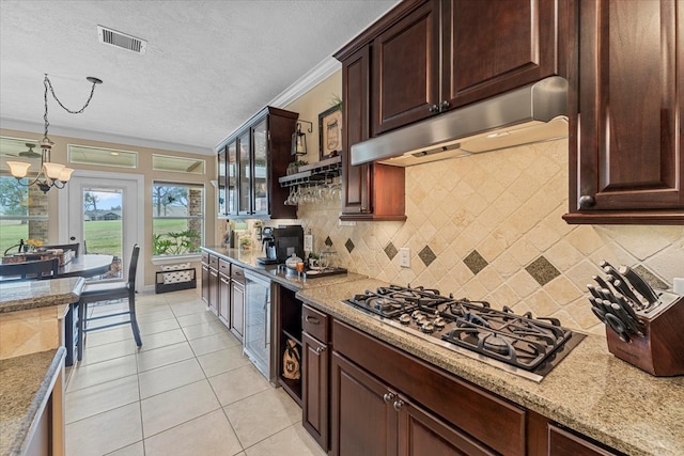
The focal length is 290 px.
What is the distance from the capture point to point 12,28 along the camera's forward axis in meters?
2.24

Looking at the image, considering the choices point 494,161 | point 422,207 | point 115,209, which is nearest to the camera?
point 494,161

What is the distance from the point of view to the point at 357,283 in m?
2.13

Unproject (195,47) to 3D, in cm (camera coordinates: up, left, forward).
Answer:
(156, 127, 250)

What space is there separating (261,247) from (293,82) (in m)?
2.17

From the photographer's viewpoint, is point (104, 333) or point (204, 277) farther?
point (204, 277)

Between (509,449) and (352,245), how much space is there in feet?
5.82

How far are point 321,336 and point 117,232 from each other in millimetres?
5330

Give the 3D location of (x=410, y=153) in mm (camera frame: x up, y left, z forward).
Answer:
(403, -371, 1557)

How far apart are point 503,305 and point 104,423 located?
2.73 metres

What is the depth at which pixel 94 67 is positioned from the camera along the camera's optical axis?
2838 mm

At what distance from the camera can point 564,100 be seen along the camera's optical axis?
1.01 metres

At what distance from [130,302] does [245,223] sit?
1.83m

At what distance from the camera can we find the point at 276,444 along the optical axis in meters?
1.84

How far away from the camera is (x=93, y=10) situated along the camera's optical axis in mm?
2059

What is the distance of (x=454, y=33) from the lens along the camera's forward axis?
1.34 m

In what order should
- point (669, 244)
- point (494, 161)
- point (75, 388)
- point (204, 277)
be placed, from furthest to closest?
point (204, 277)
point (75, 388)
point (494, 161)
point (669, 244)

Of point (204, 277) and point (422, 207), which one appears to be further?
point (204, 277)

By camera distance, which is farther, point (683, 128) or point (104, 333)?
point (104, 333)

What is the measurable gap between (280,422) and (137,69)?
3.46 meters

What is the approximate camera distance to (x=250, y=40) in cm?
239

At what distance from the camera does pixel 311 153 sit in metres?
3.09

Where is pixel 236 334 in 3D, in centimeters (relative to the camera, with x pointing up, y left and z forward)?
(-118, 117, 320)
